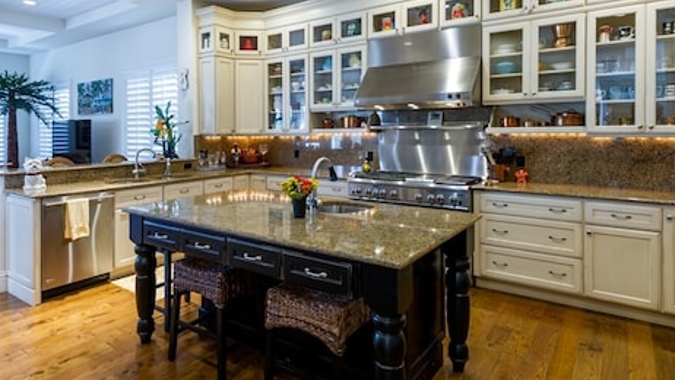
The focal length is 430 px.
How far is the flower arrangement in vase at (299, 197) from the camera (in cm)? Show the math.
Edges: (298, 175), (298, 218)
Actual size ≈ 24.6 cm
Size in the image = 218 - 175 = 43 px
Distance from the camera = focal length · actual size / size in the image = 430 · 24.6 / 43 = 246.0 cm
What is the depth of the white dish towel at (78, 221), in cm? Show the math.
Edges: (77, 198), (77, 240)
Actual size ≈ 36.1 cm
Size in the image = 240 - 198 = 42 px
Distance from the camera = focal length · actual size / size in the image = 430 · 36.1 / 42 = 369.6 cm
